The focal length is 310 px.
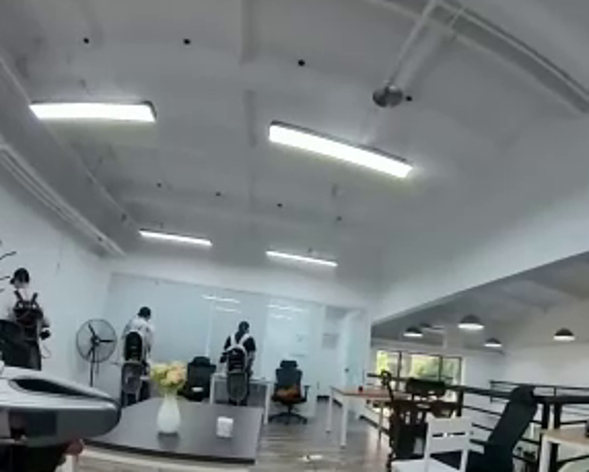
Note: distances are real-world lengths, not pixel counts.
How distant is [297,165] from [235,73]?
1.596m

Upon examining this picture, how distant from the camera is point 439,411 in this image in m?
1.978

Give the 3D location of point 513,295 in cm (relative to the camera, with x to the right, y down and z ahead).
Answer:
(410.1, 94.2, 482.4)

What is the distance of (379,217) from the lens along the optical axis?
536.5cm

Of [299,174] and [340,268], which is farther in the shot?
[340,268]

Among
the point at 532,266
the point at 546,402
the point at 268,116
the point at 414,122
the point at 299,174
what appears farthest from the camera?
the point at 299,174

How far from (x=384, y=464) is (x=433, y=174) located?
3740 mm

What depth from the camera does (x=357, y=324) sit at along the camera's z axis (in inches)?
236.17

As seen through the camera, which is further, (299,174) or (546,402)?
(299,174)

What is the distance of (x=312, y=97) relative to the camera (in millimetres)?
3381

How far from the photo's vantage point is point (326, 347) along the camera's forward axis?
5915 millimetres

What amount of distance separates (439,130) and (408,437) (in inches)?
126.13

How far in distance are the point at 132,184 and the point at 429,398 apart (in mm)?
5908

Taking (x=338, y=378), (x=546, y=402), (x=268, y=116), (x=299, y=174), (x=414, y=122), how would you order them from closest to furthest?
1. (x=546, y=402)
2. (x=414, y=122)
3. (x=268, y=116)
4. (x=299, y=174)
5. (x=338, y=378)

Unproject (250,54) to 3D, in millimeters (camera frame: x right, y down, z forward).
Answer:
(-479, -1724, 3030)

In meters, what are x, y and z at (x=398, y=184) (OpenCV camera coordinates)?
(1.432, -0.781, 4.359)

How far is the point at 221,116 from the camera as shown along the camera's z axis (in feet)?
12.937

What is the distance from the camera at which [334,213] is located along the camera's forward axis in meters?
5.562

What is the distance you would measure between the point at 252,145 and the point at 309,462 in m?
3.968

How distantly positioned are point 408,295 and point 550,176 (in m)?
3.145

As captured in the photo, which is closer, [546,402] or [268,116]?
[546,402]

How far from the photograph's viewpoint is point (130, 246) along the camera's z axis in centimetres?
642.5

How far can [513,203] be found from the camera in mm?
2824
